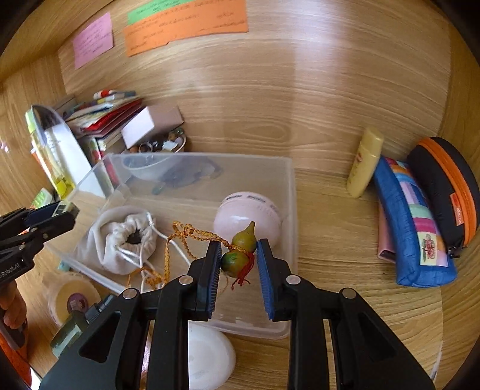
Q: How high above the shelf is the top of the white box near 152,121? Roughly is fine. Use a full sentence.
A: Measured up from the shelf, the highest point of the white box near 152,121 is at 0.12m.
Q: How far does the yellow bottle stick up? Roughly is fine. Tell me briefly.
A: The yellow bottle rises 0.10m from the shelf.
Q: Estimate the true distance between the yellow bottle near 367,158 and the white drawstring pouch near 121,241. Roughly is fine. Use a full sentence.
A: The real-world distance between the yellow bottle near 367,158 and the white drawstring pouch near 121,241 is approximately 0.29m.
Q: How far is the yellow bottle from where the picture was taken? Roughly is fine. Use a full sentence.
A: The range from the camera to the yellow bottle is 0.19m.
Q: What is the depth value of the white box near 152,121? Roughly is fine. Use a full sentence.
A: From the viewpoint of this photo, the white box near 152,121 is 0.21m away.
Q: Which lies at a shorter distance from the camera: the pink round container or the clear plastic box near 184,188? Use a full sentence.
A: Of the two, the pink round container and the clear plastic box near 184,188, the one nearest the camera is the pink round container.
